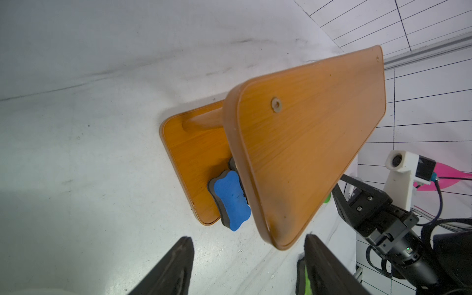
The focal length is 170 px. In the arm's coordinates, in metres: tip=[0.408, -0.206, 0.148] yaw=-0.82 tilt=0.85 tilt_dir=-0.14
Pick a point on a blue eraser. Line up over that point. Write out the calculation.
Blue eraser: at (225, 189)
Going straight down, the gripper lands at: (169, 196)
Error right in the image: about 0.056 m
Error up in the image: about 0.004 m
Image right, in the arm's axes = (cos(yaw), sin(yaw)) = (cos(-0.82), sin(-0.82)) = (0.682, -0.731)
Image up, in the arm's axes = (-sin(yaw), cos(yaw)) = (0.731, 0.682)
Move = error right * image right + error up * image up = 0.056 * (0.682, -0.731) + 0.004 * (0.731, 0.682) = (0.041, -0.038) m
Goal = tip + move = (0.408, -0.206) + (0.041, -0.038) = (0.449, -0.244) m
Length of the move = sqrt(0.041^2 + (-0.038)^2) = 0.056 m
Already lined up (within 0.02 m)? 0.056 >= 0.02, so no
